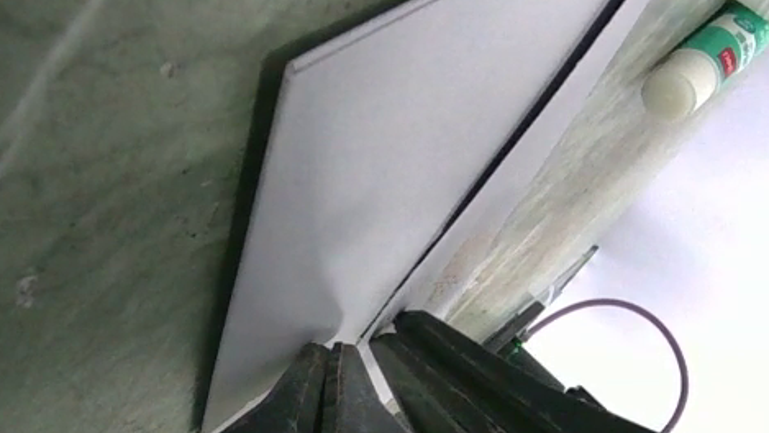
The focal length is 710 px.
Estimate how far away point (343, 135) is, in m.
0.087
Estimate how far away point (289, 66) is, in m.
0.068
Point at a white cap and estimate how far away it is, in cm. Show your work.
Position in the image: (682, 82)
Endpoints: (661, 65), (701, 106)
Span in pixels = sqrt((701 - 661)**2 + (106 - 65)**2) = 57 px
Real span ~ 1.8 cm
Depth = focal length * real span / span in pixels = 710 * 1.8 / 57 = 22.4 cm
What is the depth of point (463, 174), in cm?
14.3
